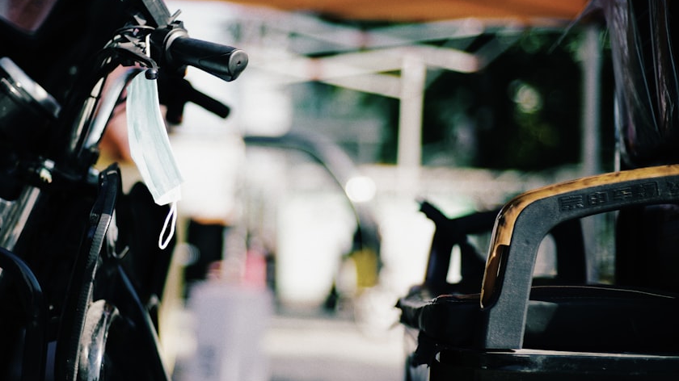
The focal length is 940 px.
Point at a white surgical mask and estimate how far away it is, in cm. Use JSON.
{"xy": [152, 148], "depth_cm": 116.6}
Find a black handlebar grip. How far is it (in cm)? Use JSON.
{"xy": [208, 57], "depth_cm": 114.3}
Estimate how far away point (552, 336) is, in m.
1.174
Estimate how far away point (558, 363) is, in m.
1.132
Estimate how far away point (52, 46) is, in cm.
144.5
